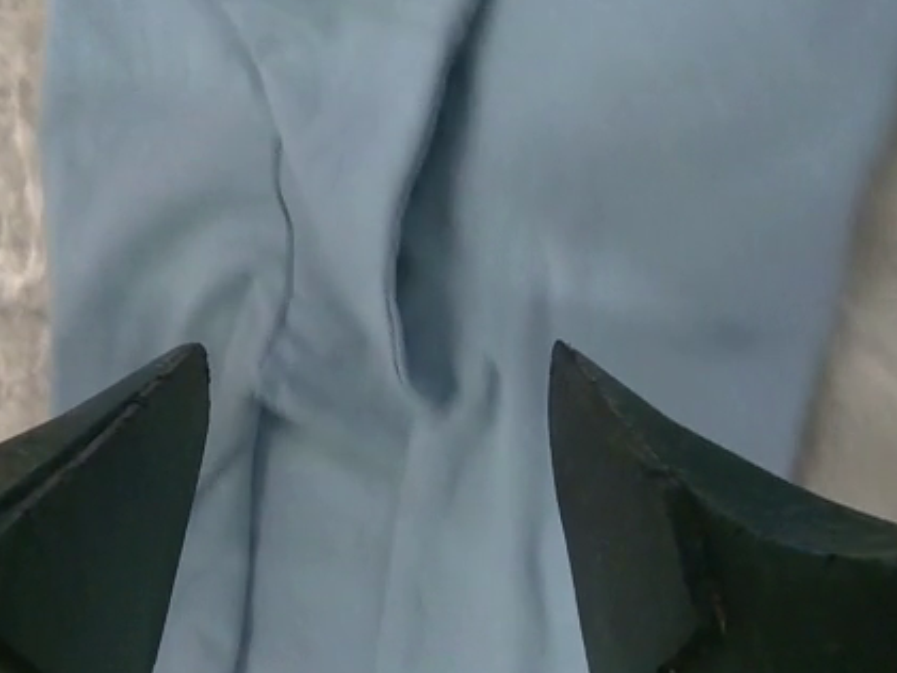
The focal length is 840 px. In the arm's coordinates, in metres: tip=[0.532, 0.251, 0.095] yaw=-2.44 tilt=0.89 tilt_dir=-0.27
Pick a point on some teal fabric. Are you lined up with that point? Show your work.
Teal fabric: at (465, 60)
Spot straight below the gripper: (551, 292)
Offset right in the picture ≈ -0.024 m
Offset up in the picture ≈ 0.057 m
Picture right, in the arm's axes = (cos(yaw), sin(yaw)) = (cos(-2.44), sin(-2.44)) = (-0.764, -0.645)
Picture up, in the arm's axes = (-sin(yaw), cos(yaw)) = (0.645, -0.764)
Move = offset right × picture right + offset up × picture up = -0.024 × (-0.764, -0.645) + 0.057 × (0.645, -0.764) = (0.055, -0.028) m
New position = tip + move = (0.532, 0.251) + (0.055, -0.028) = (0.587, 0.223) m
Length of the move = √(0.055² + (-0.028)²) = 0.062 m
Lined up (within 0.02 m)? 0.062 ≥ 0.02, so no
